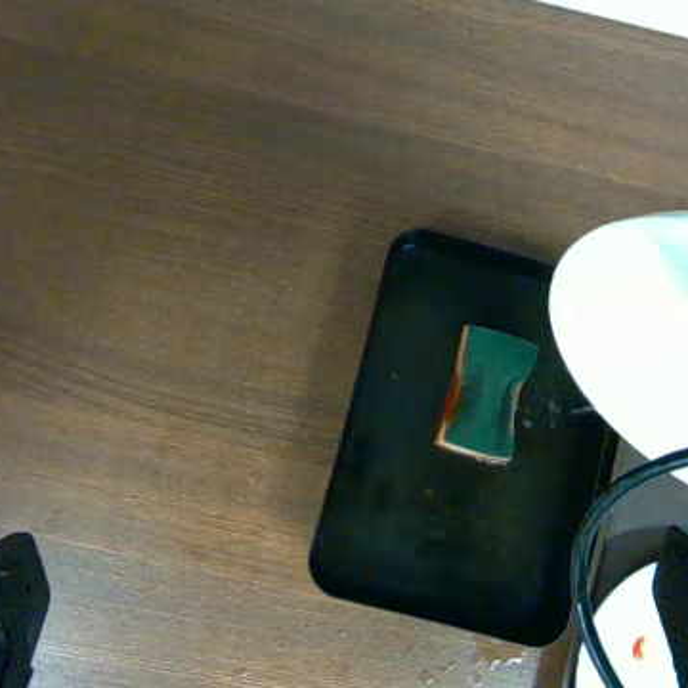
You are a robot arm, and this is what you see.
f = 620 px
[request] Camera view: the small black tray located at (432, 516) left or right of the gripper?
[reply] right
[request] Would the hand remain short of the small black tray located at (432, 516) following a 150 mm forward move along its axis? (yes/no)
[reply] yes
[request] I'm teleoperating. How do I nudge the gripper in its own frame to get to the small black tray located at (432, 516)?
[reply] right 58 mm, down 252 mm, forward 295 mm
